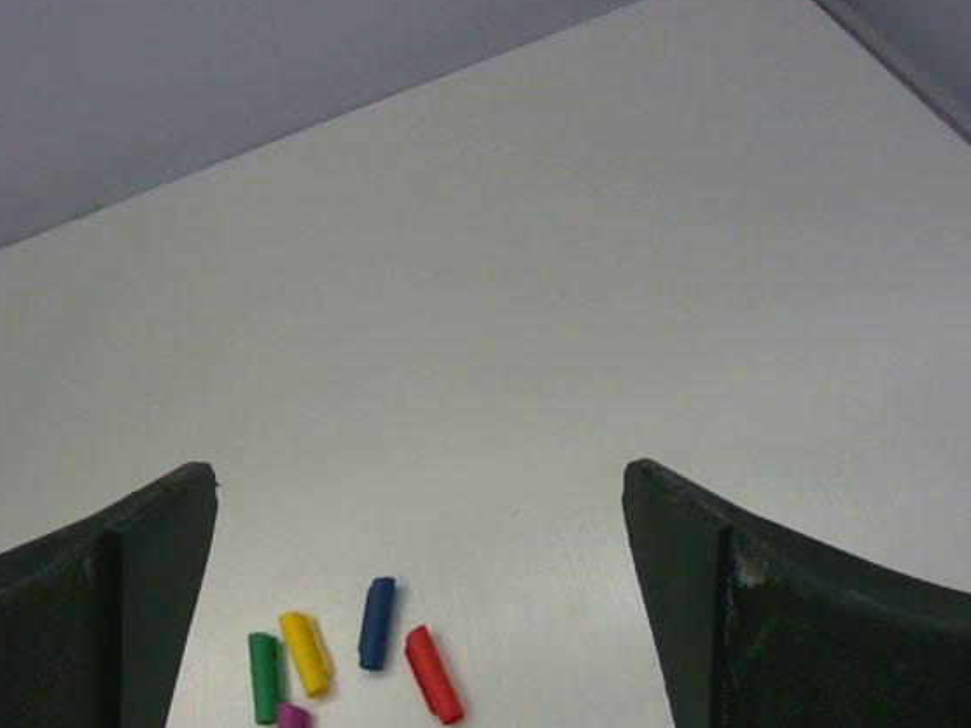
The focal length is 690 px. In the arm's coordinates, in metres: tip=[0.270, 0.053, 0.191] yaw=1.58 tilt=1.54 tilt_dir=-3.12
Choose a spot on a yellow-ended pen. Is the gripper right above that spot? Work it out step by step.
Yellow-ended pen: pixel (300, 630)
Where the gripper would land: (555, 684)
Gap right in the picture ~ -0.116 m
Gap up in the picture ~ 0.031 m
Picture right, in the arm's axes = (cos(yaw), sin(yaw)) = (cos(1.58), sin(1.58)) = (-0.009, 1.000)
Picture up, in the arm's axes = (-sin(yaw), cos(yaw)) = (-1.000, -0.009)
Move = gap right * picture right + gap up * picture up = -0.116 * (-0.009, 1.000) + 0.031 * (-1.000, -0.009) = (-0.030, -0.116) m
New position = tip + move = (0.270, 0.053) + (-0.030, -0.116) = (0.240, -0.063) m
Distance to move = sqrt((-0.030)**2 + (-0.116)**2) = 0.120 m
Lined up (within 0.02 m)? 0.120 >= 0.02, so no
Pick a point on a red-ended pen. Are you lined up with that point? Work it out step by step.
Red-ended pen: pixel (429, 669)
Where the gripper would land: (555, 684)
Gap right in the picture ~ -0.053 m
Gap up in the picture ~ 0.008 m
Picture right, in the arm's axes = (cos(yaw), sin(yaw)) = (cos(1.58), sin(1.58)) = (-0.009, 1.000)
Picture up, in the arm's axes = (-sin(yaw), cos(yaw)) = (-1.000, -0.009)
Move = gap right * picture right + gap up * picture up = -0.053 * (-0.009, 1.000) + 0.008 * (-1.000, -0.009) = (-0.008, -0.053) m
New position = tip + move = (0.270, 0.053) + (-0.008, -0.053) = (0.262, 0.000) m
Distance to move = sqrt((-0.008)**2 + (-0.053)**2) = 0.054 m
Lined up (within 0.02 m)? 0.054 >= 0.02, so no
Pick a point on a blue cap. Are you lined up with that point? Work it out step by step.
Blue cap: pixel (382, 594)
Where the gripper would land: (555, 684)
Gap right in the picture ~ -0.075 m
Gap up in the picture ~ 0.045 m
Picture right, in the arm's axes = (cos(yaw), sin(yaw)) = (cos(1.58), sin(1.58)) = (-0.009, 1.000)
Picture up, in the arm's axes = (-sin(yaw), cos(yaw)) = (-1.000, -0.009)
Move = gap right * picture right + gap up * picture up = -0.075 * (-0.009, 1.000) + 0.045 * (-1.000, -0.009) = (-0.044, -0.075) m
New position = tip + move = (0.270, 0.053) + (-0.044, -0.075) = (0.226, -0.022) m
Distance to move = sqrt((-0.044)**2 + (-0.075)**2) = 0.087 m
Lined up (within 0.02 m)? 0.087 >= 0.02, so no
